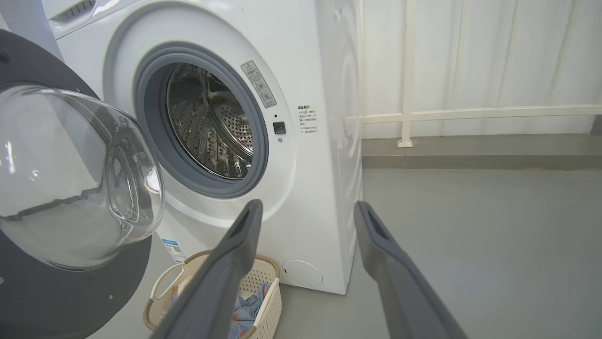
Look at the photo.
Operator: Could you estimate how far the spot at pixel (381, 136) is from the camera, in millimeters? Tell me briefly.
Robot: Close to 1223 mm.
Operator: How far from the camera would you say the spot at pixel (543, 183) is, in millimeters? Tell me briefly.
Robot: 836 mm.
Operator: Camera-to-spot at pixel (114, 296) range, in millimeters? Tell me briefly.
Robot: About 361 mm.
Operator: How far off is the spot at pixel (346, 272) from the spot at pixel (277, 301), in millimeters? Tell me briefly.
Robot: ~171 mm
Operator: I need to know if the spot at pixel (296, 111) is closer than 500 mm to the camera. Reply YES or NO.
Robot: YES
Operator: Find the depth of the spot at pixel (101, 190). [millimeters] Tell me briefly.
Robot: Around 316 mm.
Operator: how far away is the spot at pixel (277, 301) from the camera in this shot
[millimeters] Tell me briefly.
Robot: Roughly 510 mm.
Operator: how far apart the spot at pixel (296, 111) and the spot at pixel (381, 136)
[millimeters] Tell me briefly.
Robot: Roughly 955 mm.
